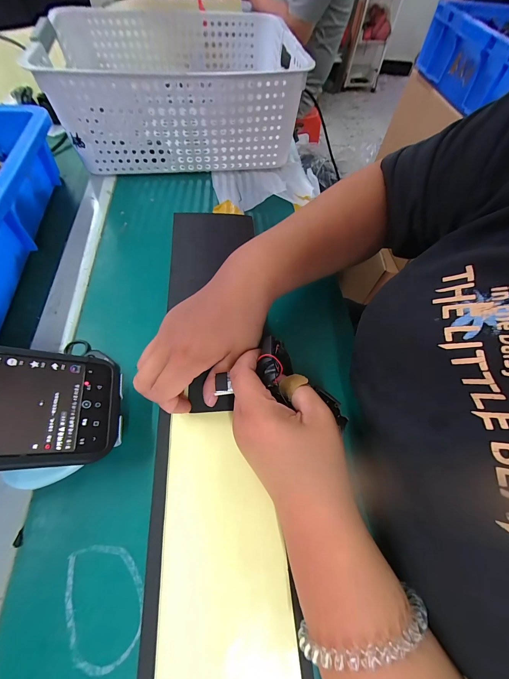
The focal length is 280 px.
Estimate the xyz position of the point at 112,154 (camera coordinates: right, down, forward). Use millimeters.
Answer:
(-204, -263, 397)

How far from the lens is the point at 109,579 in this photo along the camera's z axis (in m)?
0.190

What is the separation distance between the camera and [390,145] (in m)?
0.986

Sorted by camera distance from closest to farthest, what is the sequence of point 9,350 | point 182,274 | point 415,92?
point 9,350 → point 182,274 → point 415,92

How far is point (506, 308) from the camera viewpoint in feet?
0.525

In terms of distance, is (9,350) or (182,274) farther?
(182,274)

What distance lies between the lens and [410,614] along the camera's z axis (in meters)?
0.151

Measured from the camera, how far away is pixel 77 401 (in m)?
0.210

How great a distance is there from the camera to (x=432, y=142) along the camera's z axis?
245mm

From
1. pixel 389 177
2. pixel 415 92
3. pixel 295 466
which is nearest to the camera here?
pixel 295 466

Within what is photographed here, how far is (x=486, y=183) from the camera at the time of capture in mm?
190

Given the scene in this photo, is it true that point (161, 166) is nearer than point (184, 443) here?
No

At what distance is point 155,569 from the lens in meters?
0.196

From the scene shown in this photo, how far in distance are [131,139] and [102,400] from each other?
36.5 cm

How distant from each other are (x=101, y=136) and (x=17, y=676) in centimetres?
52.3

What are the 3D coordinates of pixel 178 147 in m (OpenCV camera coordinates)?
(-0.112, -0.277, 0.403)

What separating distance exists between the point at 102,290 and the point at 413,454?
0.341m

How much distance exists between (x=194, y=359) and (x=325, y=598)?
16.8 centimetres

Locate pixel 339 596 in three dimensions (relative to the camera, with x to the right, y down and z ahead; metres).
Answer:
(0.047, 0.145, 0.154)

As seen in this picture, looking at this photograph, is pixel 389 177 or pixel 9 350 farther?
pixel 389 177

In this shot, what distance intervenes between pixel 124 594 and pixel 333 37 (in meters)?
1.607

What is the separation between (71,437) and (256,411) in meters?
0.134

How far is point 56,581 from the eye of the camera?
18.8 centimetres
